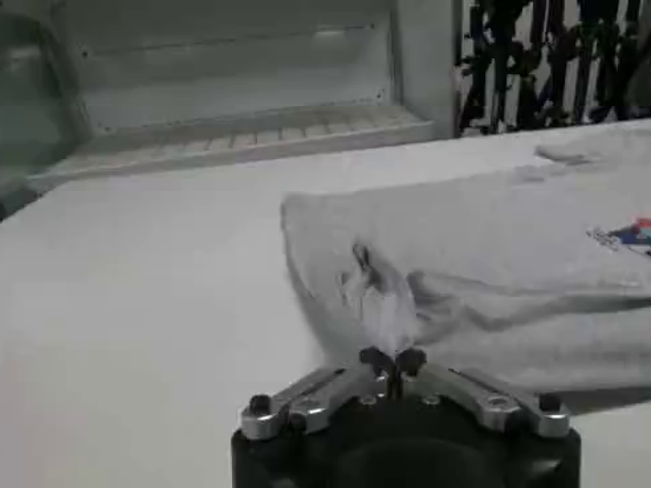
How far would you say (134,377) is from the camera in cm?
27.9

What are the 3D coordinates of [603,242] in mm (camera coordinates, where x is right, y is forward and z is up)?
(224, 332, 2)

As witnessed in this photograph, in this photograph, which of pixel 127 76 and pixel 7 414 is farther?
pixel 127 76

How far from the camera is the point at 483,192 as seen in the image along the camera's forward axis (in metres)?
0.44

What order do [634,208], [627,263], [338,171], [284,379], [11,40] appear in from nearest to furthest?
[284,379]
[627,263]
[634,208]
[338,171]
[11,40]

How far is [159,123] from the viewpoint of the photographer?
1311 mm

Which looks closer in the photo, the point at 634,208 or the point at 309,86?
the point at 634,208

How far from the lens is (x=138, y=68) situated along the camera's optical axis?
4.102 ft

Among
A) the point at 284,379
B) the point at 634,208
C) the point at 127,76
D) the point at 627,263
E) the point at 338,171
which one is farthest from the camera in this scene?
the point at 127,76

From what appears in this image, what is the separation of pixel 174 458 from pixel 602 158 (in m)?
0.53

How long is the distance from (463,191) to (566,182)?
110 millimetres

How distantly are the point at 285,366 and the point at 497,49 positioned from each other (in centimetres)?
112.3

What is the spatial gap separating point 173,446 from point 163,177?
0.49 m

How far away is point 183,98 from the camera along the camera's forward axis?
1294mm

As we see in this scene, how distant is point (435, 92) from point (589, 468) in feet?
3.10

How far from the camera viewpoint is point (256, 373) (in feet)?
0.88

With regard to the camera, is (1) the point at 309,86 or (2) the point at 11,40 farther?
(1) the point at 309,86

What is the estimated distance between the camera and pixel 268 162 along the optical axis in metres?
0.67

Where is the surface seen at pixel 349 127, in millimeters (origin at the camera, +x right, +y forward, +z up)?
(62, 1089, 288)

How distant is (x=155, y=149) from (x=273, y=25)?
485mm

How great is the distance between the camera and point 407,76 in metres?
1.17

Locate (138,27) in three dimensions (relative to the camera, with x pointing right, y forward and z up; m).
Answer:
(-0.491, 1.207, 0.574)

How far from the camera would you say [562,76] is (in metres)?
1.14
